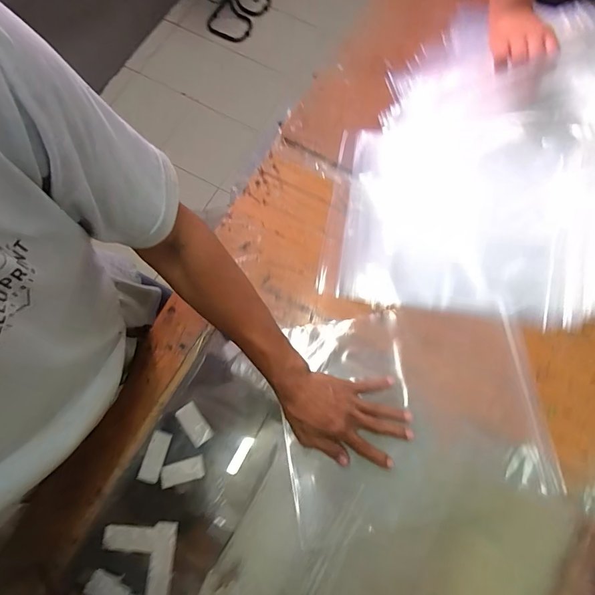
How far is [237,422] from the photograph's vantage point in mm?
545

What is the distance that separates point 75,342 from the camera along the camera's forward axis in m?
0.36

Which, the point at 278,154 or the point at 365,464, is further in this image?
the point at 278,154

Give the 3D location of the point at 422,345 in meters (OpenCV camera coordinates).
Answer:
(0.183, 0.070, 0.578)

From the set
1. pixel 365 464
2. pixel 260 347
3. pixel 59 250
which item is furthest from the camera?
pixel 365 464

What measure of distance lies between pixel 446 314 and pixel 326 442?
25.5 cm

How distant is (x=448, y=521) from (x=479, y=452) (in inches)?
3.86

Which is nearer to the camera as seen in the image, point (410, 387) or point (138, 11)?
point (410, 387)

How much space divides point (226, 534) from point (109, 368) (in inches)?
10.33

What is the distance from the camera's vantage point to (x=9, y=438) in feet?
1.02

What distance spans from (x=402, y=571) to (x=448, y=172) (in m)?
0.57

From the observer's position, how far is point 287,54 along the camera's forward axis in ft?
5.15

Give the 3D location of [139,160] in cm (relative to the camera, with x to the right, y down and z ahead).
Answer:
(-13.4, -11.6, 33.4)

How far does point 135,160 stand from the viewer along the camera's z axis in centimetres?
33.0

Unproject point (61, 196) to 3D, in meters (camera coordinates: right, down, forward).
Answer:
(-0.159, -0.068, 0.266)

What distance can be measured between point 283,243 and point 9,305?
40.3 cm

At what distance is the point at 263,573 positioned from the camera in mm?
495

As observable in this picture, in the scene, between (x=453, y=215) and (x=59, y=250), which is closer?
(x=59, y=250)

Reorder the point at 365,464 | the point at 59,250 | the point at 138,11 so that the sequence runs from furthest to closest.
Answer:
the point at 138,11, the point at 365,464, the point at 59,250

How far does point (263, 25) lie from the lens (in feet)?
5.30

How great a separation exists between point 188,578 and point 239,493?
4.46 inches

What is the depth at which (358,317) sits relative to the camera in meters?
0.58

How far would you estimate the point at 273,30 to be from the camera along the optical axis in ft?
5.29
